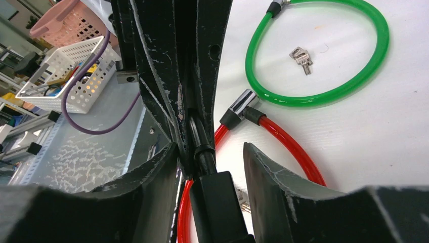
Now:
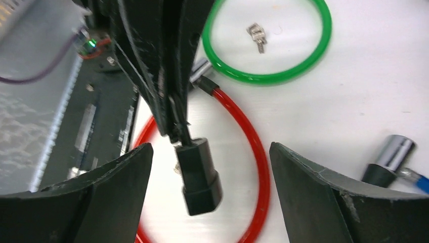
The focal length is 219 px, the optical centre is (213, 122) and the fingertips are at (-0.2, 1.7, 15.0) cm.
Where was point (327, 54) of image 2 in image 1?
[388, 61]
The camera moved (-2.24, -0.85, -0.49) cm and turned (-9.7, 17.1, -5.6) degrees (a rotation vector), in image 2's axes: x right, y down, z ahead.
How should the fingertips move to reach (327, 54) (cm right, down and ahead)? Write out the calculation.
In image 1: (388, 61)
Lens distortion: small
With the camera's turn undone = (388, 61) rotated by (9.7, -17.1, 5.6) degrees = (311, 46)
Parallax in x = 311 - 327 = -16 px
Pixels from centre = 311 - 213 = 98 px
Depth = (focal length * move right - pixels from centre * move ahead) / parallax = (219 * (-2.24) - 98 * (-0.49)) / (-16) = (-490.56 - (-48.02)) / (-16) = -442.54 / (-16) = 27.7 cm
Right of the camera ~ 14.6 cm
Down from the camera ~ -8.7 cm
Offset = (right, down, depth) - fingertips = (14.6, -8.7, 27.7) - (-0.2, 1.7, 15.0) = (14.8, -10.4, 12.7) cm
Between the fingers? no
